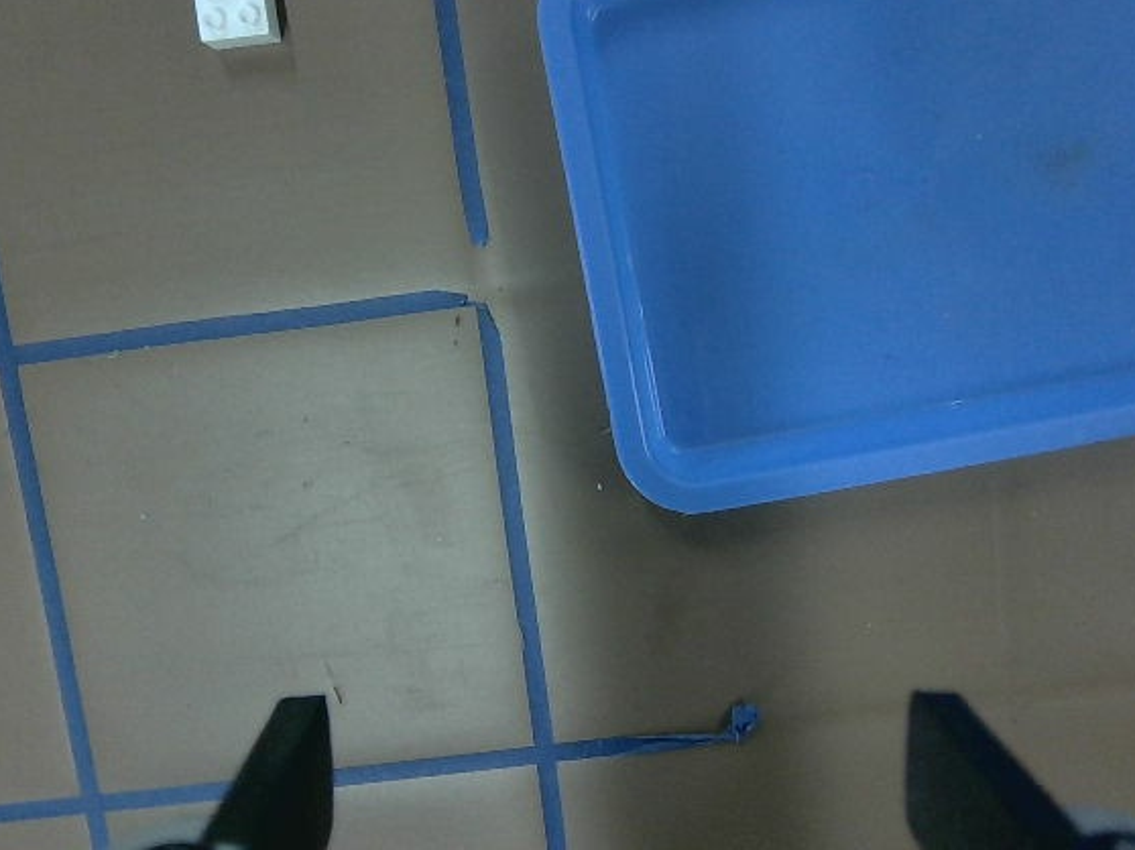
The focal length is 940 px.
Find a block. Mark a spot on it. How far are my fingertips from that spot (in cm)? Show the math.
Where the fingertips would meet: pixel (623, 704), depth ≈ 16.0 cm
Block: pixel (234, 5), depth ≈ 42.7 cm
Ahead = object depth − fingertip depth = 42.7 − 16.0 = 26.7 cm
Right of the fingertips ≈ -15.5 cm
Down from the fingertips ≈ -22.1 cm
Distance = √(ahead² + right² + down²) = √(26.7² + (-15.5)² + (-22.1)²) = 38.0 cm
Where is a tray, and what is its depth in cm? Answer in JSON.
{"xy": [873, 108], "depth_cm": 44.5}
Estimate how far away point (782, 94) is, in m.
0.445
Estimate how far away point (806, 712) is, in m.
0.484
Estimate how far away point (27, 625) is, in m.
0.485
